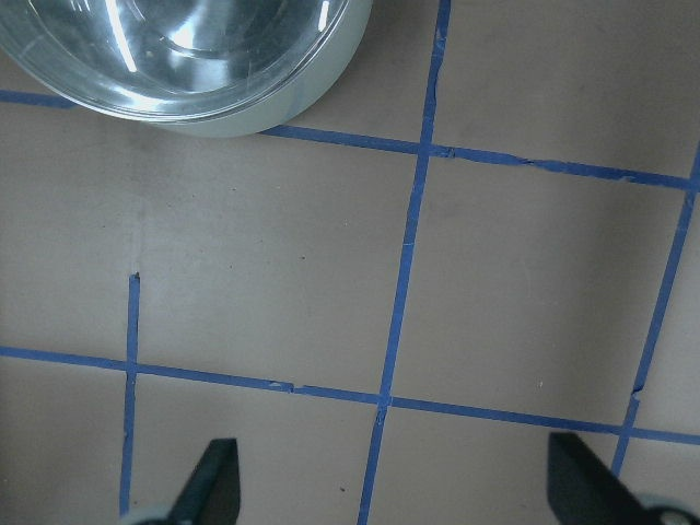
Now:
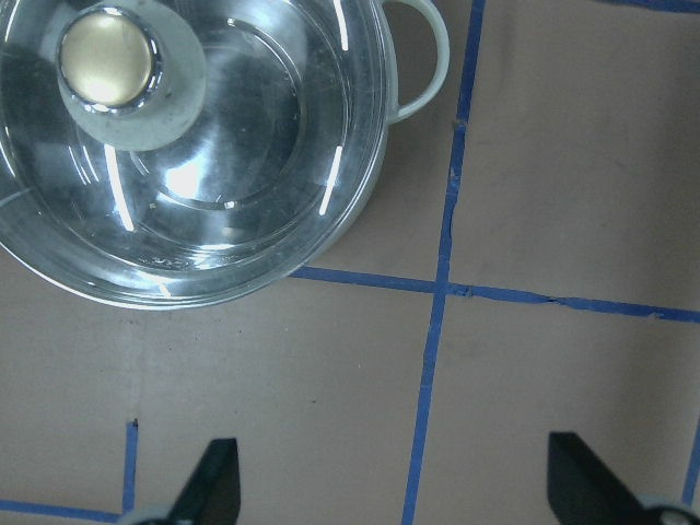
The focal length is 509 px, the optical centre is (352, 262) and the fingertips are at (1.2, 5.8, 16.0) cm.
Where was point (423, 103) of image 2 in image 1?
out of view
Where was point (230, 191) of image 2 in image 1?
[223, 41]
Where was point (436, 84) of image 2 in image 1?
out of view
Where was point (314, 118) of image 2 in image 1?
out of view
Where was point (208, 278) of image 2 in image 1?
[202, 100]
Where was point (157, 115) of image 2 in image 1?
out of view
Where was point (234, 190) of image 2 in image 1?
[228, 41]
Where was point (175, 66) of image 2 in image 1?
out of view
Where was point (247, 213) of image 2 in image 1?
[239, 63]
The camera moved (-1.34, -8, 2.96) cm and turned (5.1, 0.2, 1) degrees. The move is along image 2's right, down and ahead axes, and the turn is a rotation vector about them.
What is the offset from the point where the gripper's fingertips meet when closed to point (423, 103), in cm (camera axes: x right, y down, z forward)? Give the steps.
In image 1: out of view, so can't triangulate
Estimated depth ≈ 28.2 cm
Right of the camera = (x - centre x) · depth / focal length = (423 - 352) · 28.2 / 509 = 3.9 cm
Down from the camera = (y - centre y) · depth / focal length = (103 - 262) · 28.2 / 509 = -8.8 cm
From the fingertips = (right, down, depth) - fingertips = (3.9, -8.8, 28.2) - (1.2, 5.8, 16.0) = (2.7, -14.6, 12.2) cm
Between the fingers? no
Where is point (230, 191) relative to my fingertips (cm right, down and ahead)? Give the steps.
In image 1: (223, 41)
Lens distortion: small
Corrected for the turn = (223, 41) rotated by (-5.1, -0.2, -1) degrees = (222, 95)
Shift in y = 95 - 191 = -96 px
Pixels from centre = 95 - 262 = -167 px
Depth = (focal length · move down - pixels from centre · move ahead) / shift = (509 · (-8) - (-167) · 2.96) / (-96) = (-4072 - (-494.32)) / (-96) = -3577.68 / (-96) = 37.3 cm
Right of the camera = (x - centre x) · depth / focal length = (230 - 352) · 37.3 / 509 = -8.9 cm
Down from the camera = (y - centre y) · depth / focal length = (191 - 262) · 37.3 / 509 = -5.2 cm
From the fingertips = (right, down, depth) - fingertips = (-8.9, -5.2, 37.3) - (1.2, 5.8, 16.0) = (-10.1, -11.0, 21.3) cm
Between the fingers? no
